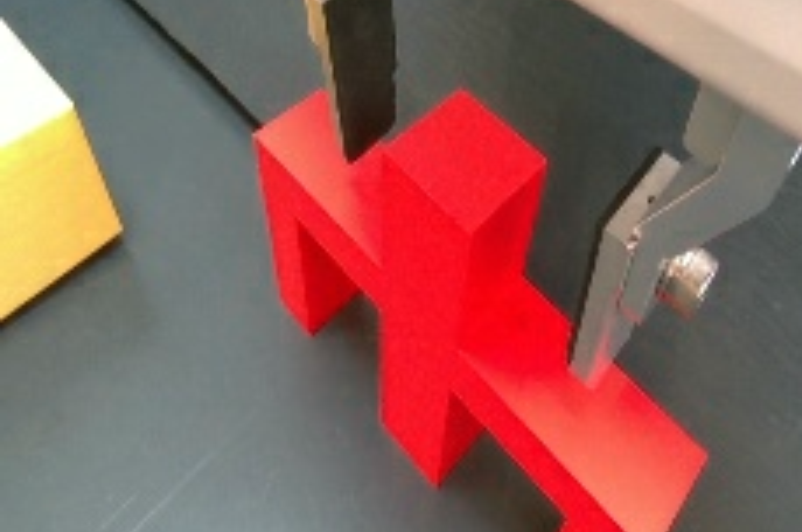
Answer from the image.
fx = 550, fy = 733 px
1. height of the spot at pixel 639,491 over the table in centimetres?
about 6.7 cm
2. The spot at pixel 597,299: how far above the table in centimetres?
about 9.5 cm
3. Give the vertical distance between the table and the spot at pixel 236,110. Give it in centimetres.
about 0.0 cm
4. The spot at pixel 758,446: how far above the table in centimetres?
about 3.6 cm
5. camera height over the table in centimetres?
about 18.8 cm
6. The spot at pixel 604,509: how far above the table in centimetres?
about 6.7 cm
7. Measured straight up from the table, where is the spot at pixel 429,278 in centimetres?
about 8.0 cm
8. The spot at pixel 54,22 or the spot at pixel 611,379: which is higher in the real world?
the spot at pixel 611,379
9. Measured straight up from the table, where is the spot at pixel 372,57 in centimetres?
about 9.7 cm
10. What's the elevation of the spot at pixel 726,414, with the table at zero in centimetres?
about 3.7 cm
